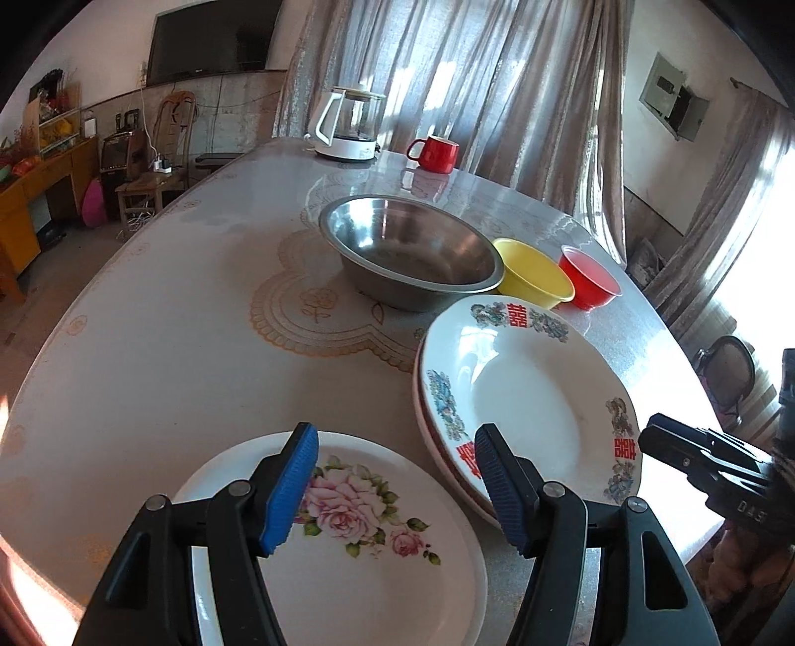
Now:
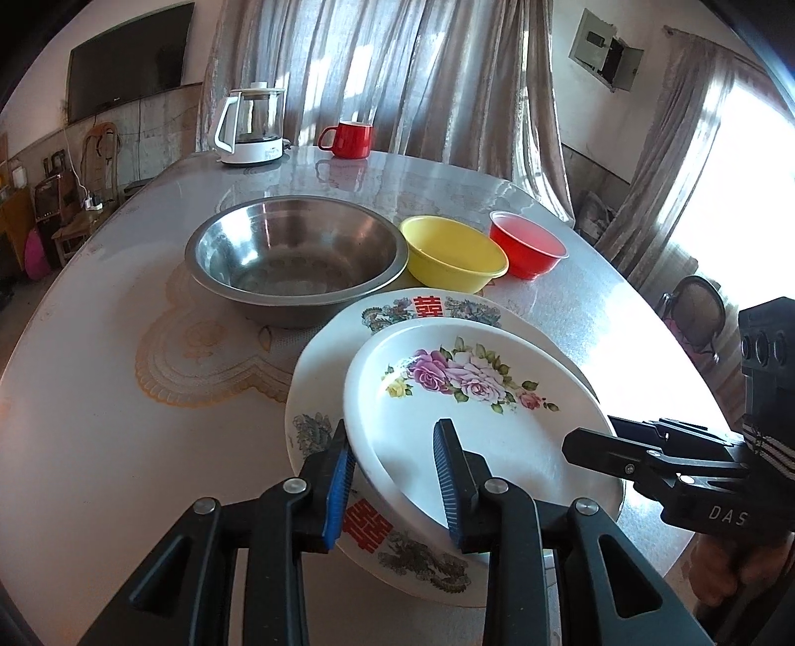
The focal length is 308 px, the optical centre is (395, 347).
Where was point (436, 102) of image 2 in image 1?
[510, 128]
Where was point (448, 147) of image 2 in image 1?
[517, 173]
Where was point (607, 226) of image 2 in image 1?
[656, 275]
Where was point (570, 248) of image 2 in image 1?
[623, 288]
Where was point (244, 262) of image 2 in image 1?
[361, 245]
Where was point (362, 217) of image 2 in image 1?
[466, 232]
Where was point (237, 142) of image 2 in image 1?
[335, 136]
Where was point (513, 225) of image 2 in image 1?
[578, 260]
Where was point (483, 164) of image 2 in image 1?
[548, 195]
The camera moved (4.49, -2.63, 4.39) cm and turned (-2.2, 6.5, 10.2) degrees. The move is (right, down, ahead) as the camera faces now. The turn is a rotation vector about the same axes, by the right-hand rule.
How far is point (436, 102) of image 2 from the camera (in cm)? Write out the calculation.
Same point in image 1: (510, 128)
Lens distortion: too large to triangulate
Depth ≈ 132.9 cm
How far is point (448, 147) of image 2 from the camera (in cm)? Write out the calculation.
Same point in image 1: (517, 173)
Lens distortion: too large to triangulate
Depth ≈ 148.0 cm
